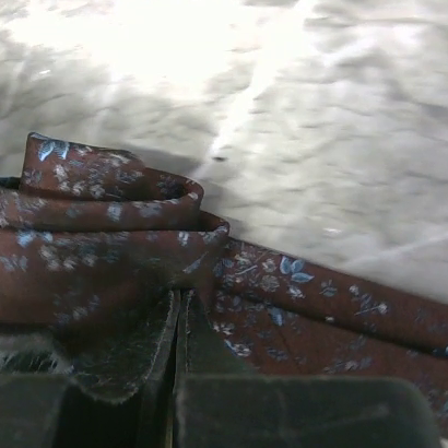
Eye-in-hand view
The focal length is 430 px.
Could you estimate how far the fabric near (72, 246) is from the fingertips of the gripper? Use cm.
4.7

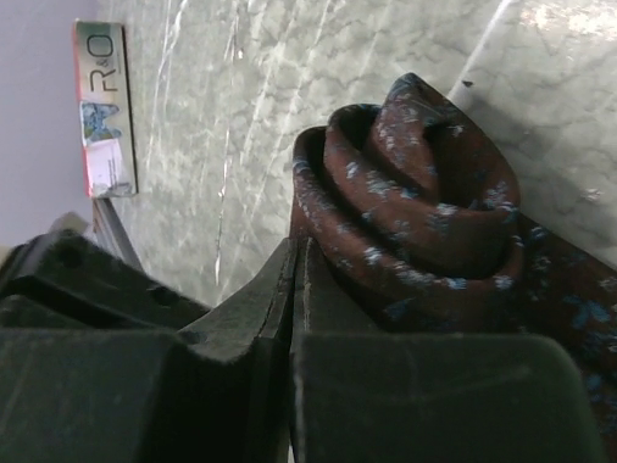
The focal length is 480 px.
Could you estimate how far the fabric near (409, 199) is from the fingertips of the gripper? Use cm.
5.3

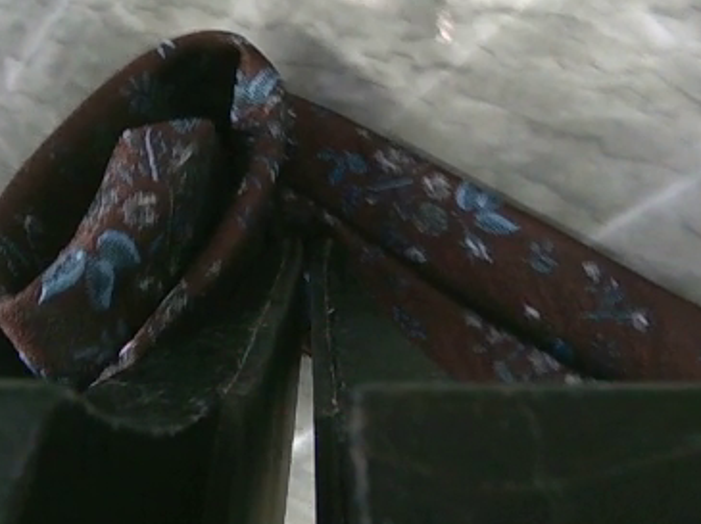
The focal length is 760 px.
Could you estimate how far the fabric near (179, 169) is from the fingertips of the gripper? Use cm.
4.0

